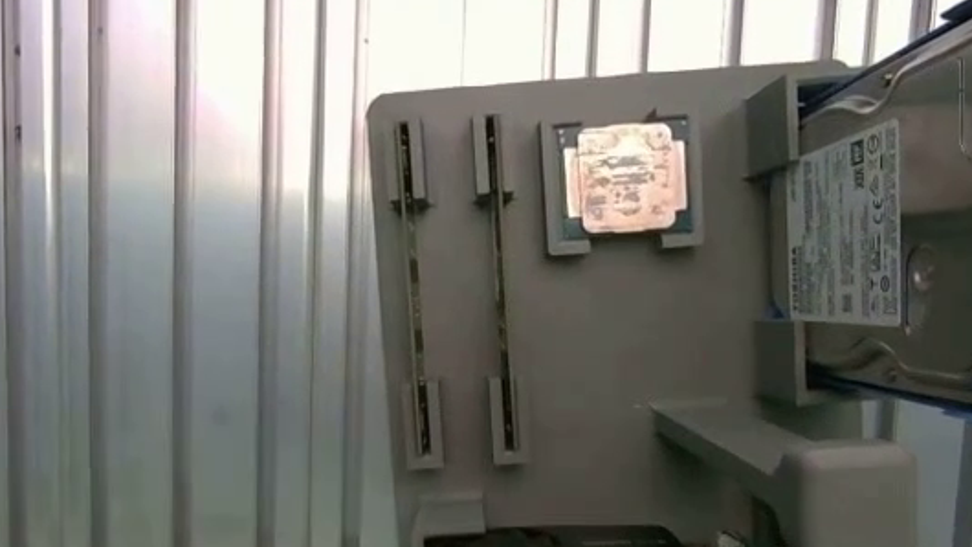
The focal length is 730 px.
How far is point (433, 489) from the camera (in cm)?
32.0
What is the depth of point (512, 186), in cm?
29.2
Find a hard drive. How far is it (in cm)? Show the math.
Location: (905, 189)
Endpoints: (905, 55), (905, 393)
Span in the image = 393 - 55 = 338 px
Actual span ≈ 10.0 cm
Depth = focal length × actual span / span in the image = 730 × 10.0 / 338 = 21.6 cm
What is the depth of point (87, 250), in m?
0.326
